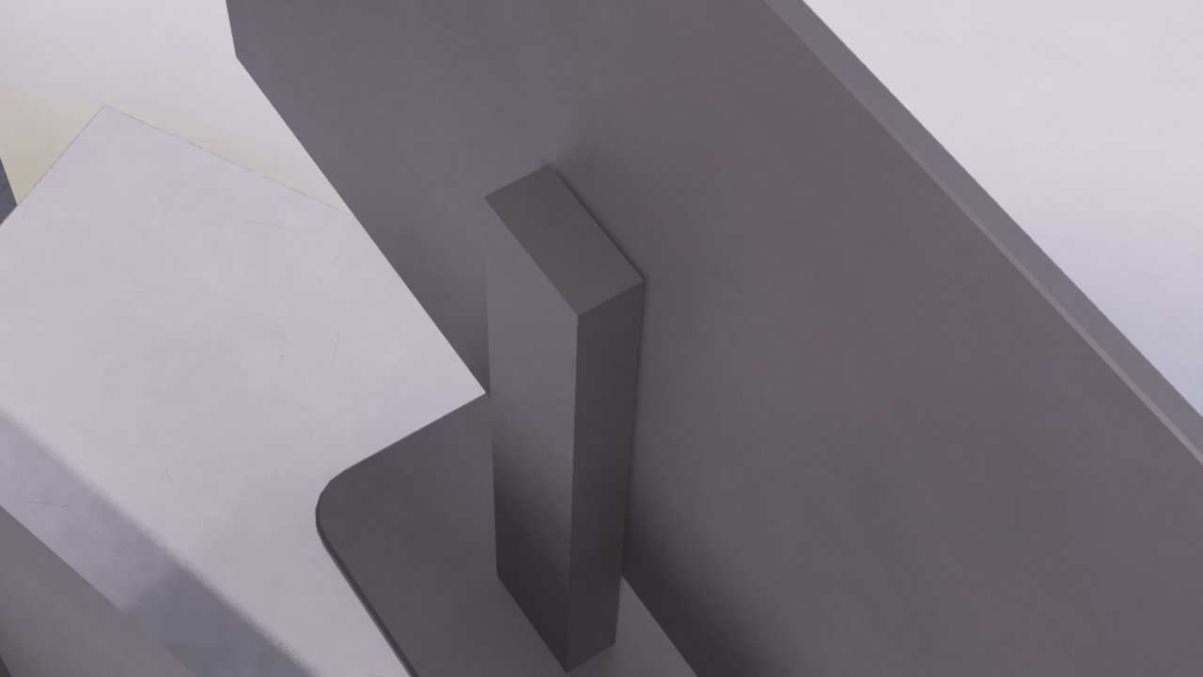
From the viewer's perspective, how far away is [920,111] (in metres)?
1.83

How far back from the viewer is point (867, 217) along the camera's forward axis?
0.49 metres

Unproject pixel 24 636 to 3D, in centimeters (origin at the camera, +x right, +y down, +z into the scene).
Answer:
(-20.6, 10.6, 71.9)

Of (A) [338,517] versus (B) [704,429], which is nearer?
(B) [704,429]

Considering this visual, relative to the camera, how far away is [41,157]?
177.0 cm

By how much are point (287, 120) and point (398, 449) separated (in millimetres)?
161

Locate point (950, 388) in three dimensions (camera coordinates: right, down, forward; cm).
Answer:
(8.6, 1.2, 49.4)

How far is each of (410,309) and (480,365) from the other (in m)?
0.13

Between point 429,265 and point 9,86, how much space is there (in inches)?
43.23

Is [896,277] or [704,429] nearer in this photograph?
[896,277]

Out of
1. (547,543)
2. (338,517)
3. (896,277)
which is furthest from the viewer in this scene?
(338,517)

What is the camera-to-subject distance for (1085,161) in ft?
5.91

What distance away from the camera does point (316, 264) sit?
973mm

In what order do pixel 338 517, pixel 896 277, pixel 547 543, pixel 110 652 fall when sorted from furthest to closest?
pixel 338 517
pixel 547 543
pixel 110 652
pixel 896 277

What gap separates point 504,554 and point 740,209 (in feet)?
1.08

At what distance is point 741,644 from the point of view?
72.0 centimetres

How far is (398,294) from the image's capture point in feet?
3.17

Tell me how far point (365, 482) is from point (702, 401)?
0.962 ft

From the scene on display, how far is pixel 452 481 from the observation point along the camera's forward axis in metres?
0.90

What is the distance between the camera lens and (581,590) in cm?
79.1

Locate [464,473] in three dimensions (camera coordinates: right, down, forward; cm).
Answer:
(-6.1, 6.0, 90.0)

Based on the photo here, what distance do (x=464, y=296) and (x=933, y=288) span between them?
36.1 centimetres
